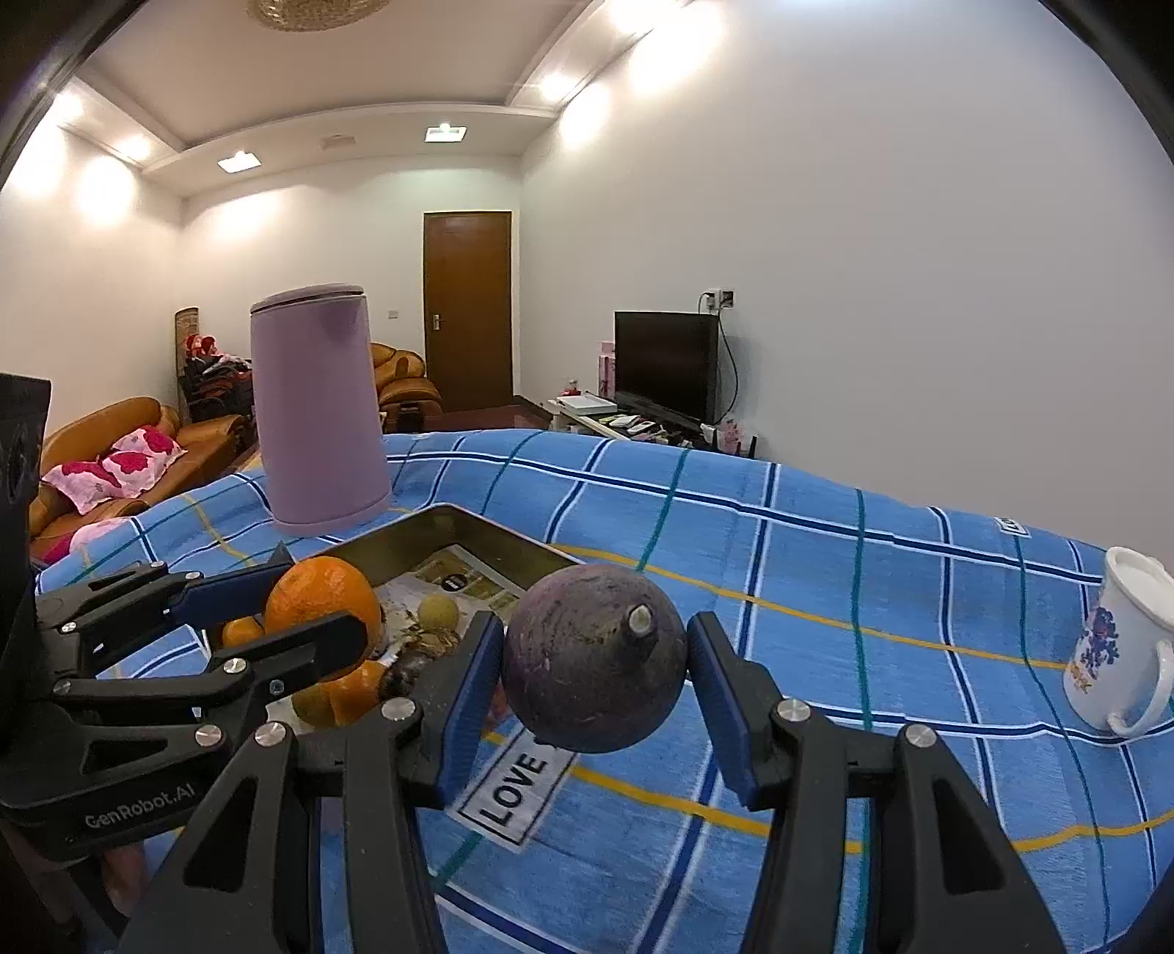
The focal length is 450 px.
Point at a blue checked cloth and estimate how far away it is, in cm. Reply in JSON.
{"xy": [882, 610], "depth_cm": 26.0}
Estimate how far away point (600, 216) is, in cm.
242.1
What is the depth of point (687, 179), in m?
1.658
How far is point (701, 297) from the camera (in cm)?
178.3
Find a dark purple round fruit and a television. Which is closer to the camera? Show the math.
Dark purple round fruit: at (593, 660), depth ~ 9.7 cm
Television: at (666, 352), depth ~ 189.5 cm
Comparison: 9.7 < 189.5
Closer to the camera: dark purple round fruit
